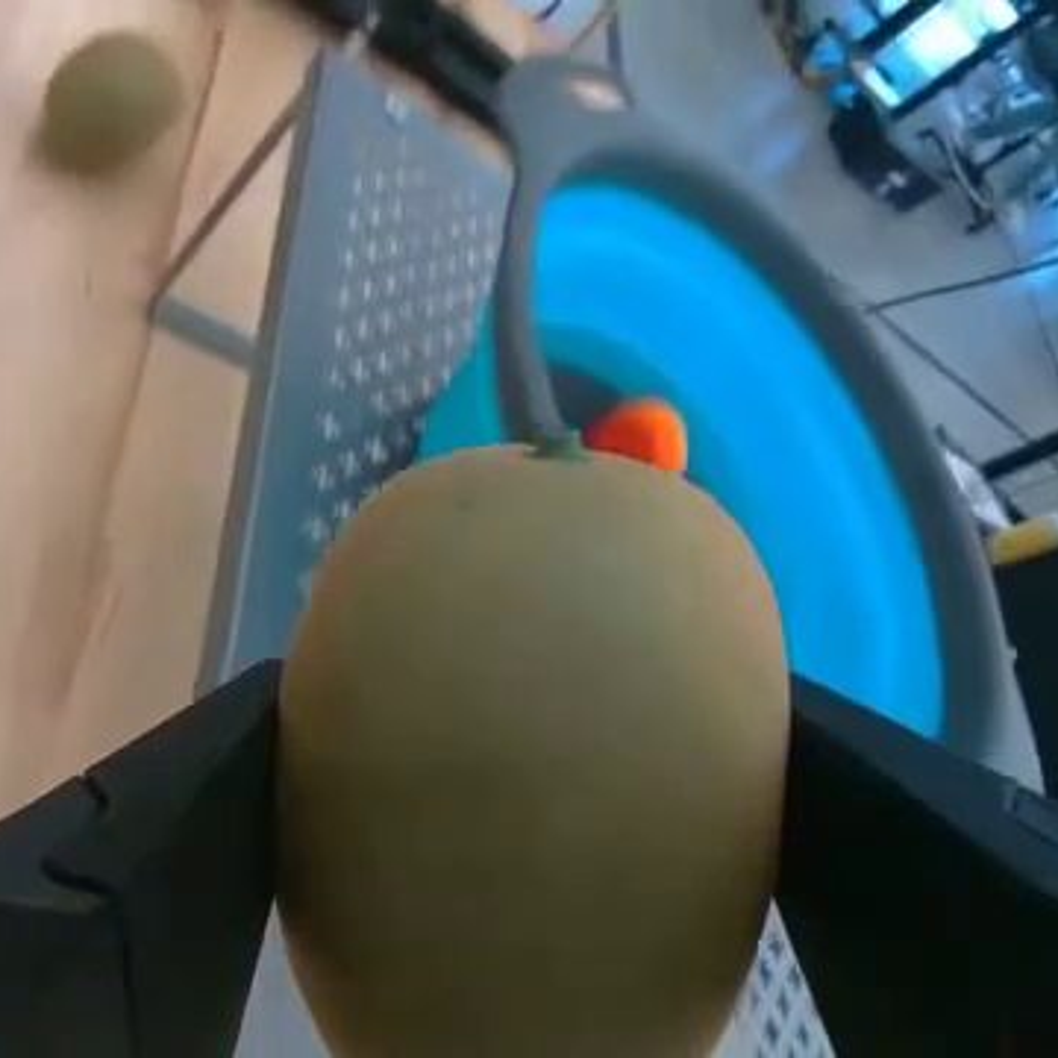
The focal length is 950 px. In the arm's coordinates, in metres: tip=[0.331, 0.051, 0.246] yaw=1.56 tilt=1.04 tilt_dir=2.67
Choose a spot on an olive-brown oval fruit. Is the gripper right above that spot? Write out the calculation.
Olive-brown oval fruit: at (536, 730)
Going straight down, the gripper lands at: (536, 694)
Offset right in the image ≈ -0.020 m
Offset up in the image ≈ -0.014 m
Image right, in the arm's axes = (cos(yaw), sin(yaw)) = (cos(1.56), sin(1.56)) = (0.011, 1.000)
Image up, in the arm's axes = (-sin(yaw), cos(yaw)) = (-1.000, 0.011)
Move = offset right × image right + offset up × image up = -0.020 × (0.011, 1.000) + (-0.014) × (-1.000, 0.011) = (0.014, -0.020) m
Goal = tip + move = (0.331, 0.051) + (0.014, -0.020) = (0.345, 0.031) m
Length of the move = √(0.014² + (-0.020)²) = 0.024 m
Lined up (within 0.02 m)? 0.024 ≥ 0.02, so no
